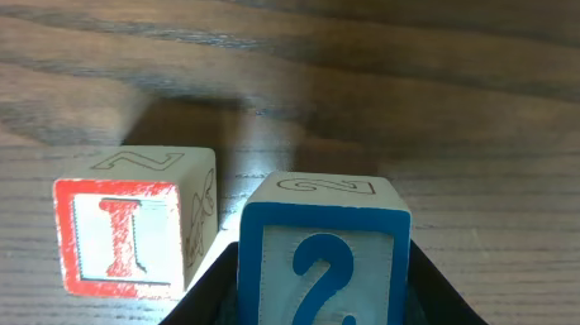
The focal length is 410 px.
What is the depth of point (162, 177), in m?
0.095
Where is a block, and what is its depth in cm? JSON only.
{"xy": [326, 223], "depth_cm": 7.2}
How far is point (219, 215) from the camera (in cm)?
12.5
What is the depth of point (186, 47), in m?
0.116
